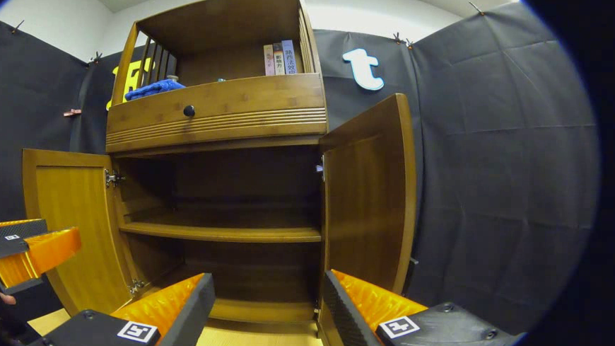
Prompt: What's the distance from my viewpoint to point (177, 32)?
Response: Approximately 57.7 centimetres.

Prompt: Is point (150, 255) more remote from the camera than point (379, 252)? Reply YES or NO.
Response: YES.

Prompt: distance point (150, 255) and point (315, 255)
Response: Approximately 60.6 centimetres.

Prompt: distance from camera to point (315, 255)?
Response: Approximately 83.1 centimetres.

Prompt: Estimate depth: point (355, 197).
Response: Approximately 28.1 centimetres.

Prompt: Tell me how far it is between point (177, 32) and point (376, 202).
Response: Approximately 89.1 centimetres.

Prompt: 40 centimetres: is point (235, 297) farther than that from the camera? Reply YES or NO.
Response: YES.

